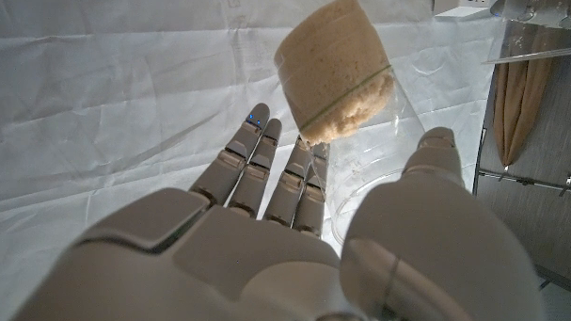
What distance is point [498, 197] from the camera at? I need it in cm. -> 169.1 cm
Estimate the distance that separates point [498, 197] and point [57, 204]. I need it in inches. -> 100.1 in
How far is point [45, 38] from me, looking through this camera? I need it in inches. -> 13.9 in
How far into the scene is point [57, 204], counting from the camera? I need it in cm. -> 39.7 cm
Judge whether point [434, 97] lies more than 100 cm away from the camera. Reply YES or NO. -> NO
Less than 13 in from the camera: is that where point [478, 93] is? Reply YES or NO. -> NO
